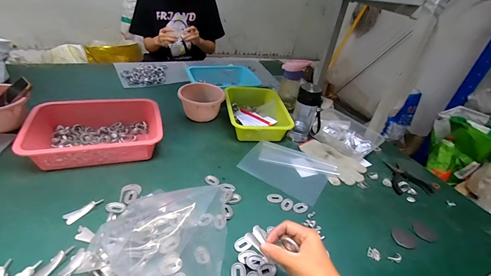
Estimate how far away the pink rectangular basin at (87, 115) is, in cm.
69.5
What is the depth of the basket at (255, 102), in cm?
88.6
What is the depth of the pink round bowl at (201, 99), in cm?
87.8
